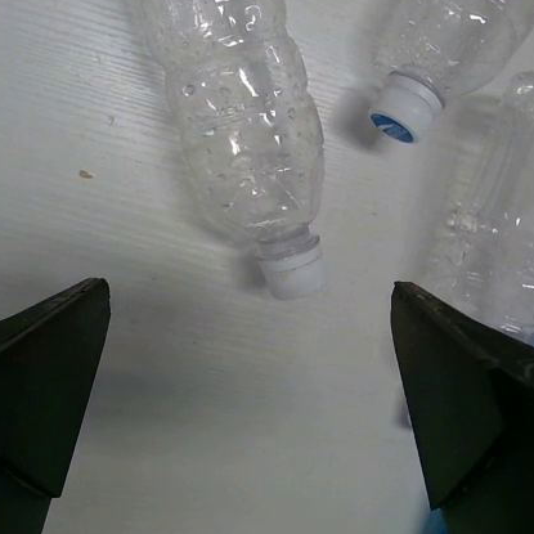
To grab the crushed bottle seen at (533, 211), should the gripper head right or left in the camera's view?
Right.

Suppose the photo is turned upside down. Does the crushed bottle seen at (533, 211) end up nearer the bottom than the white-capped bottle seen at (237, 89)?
No.

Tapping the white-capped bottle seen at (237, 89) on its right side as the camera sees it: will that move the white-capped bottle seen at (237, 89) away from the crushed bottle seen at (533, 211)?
Yes.

